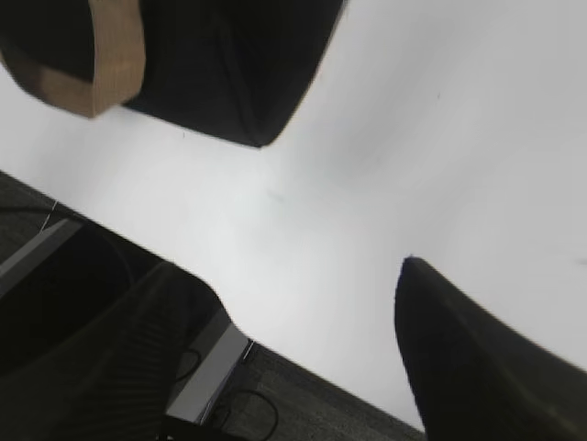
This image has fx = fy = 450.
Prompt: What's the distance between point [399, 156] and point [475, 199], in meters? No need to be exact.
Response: 0.07 meters

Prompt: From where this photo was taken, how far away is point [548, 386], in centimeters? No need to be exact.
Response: 7 centimeters

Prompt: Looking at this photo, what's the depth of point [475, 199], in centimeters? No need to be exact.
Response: 34 centimeters

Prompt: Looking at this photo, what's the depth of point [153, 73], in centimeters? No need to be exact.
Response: 25 centimeters

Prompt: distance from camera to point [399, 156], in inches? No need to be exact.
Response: 13 inches

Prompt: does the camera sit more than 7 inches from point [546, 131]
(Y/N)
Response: Y

